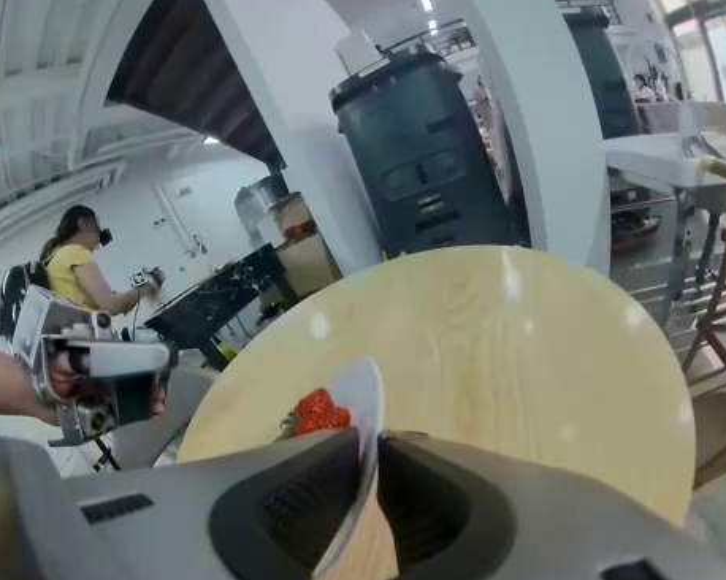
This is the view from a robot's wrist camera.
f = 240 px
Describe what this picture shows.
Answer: A gripper holds the edge of a white plate with red strawberries over a round wooden table, with dark bins and a person in a yellow top in the background of a bright indoor space.
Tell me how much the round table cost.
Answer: Can't tell from a photo.
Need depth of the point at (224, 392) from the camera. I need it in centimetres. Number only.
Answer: 30.8
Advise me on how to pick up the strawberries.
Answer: Grip them gently to avoid bruising.
